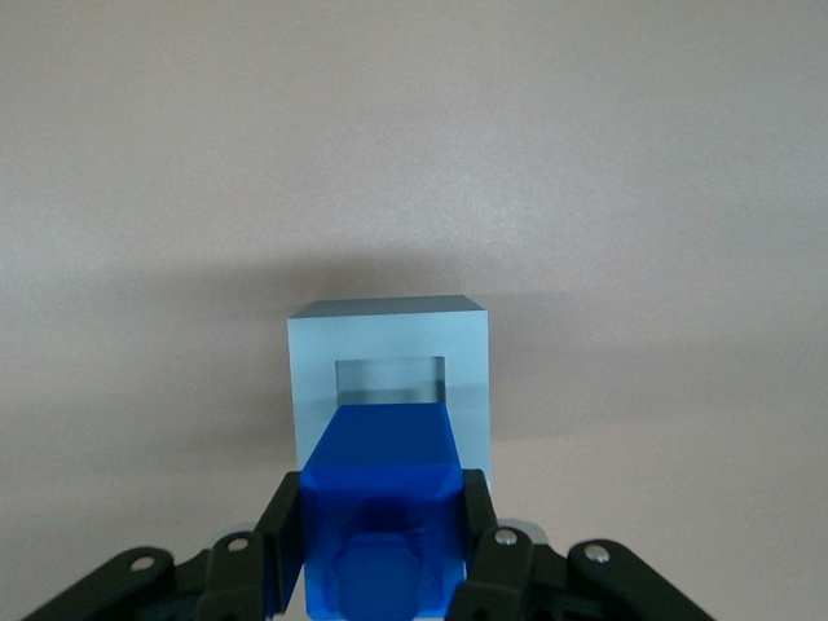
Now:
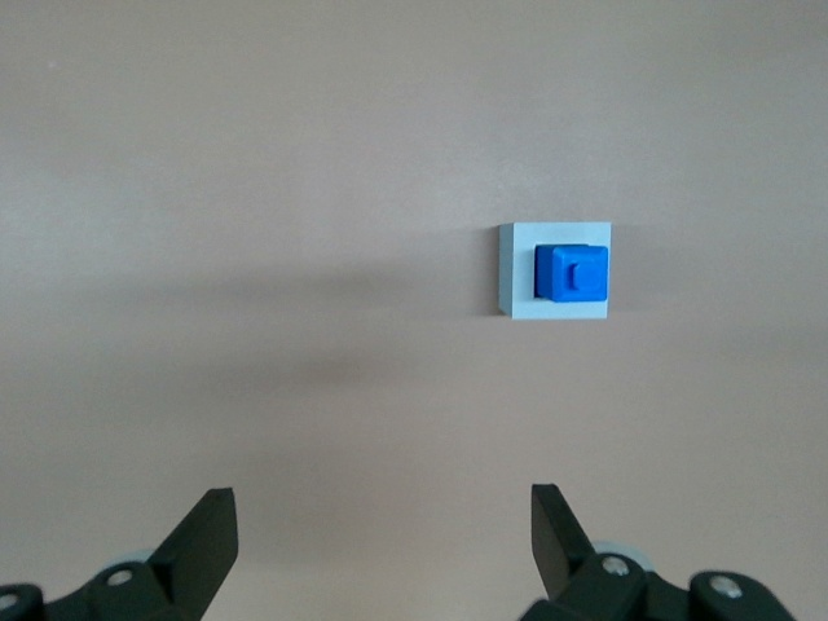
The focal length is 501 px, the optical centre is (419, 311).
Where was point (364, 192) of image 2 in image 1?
[60, 259]
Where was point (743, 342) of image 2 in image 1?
[748, 477]
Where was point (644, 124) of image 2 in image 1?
[555, 116]
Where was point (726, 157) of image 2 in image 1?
[700, 167]
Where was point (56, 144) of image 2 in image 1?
out of view
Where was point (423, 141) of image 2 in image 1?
[159, 164]
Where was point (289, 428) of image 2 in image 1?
out of view
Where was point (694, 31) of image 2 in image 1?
out of view
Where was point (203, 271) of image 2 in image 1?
out of view
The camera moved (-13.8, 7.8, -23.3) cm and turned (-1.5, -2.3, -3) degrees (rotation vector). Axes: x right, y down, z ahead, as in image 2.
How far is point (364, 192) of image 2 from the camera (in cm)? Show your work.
In image 1: (60, 259)
Lens distortion: small
With the camera's turn undone = (60, 259) rotated by (1.5, 2.3, 3) degrees = (92, 230)
Parallax in x = 92 - 364 = -272 px
Pixels from centre = 92 - 419 = -327 px
Depth = (focal length × move right - pixels from centre × move ahead) / parallax = (501 × (-13.8) - (-327) × (-23.3)) / (-272) = (-6913.8 - 7619.1) / (-272) = -14532.9 / (-272) = 53.4 cm
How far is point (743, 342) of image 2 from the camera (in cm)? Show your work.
In image 1: (748, 477)
Lens distortion: small
With the camera's turn undone = (748, 477) rotated by (1.5, 2.3, 3) degrees = (765, 485)
Parallax in y = 485 - 342 = 143 px
Pixels from centre = 485 - 311 = 174 px
Depth = (focal length × move down - pixels from centre × move ahead) / parallax = (501 × 7.8 - 174 × (-23.3)) / 143 = (3907.8 - (-4054.2)) / 143 = 7962 / 143 = 55.7 cm
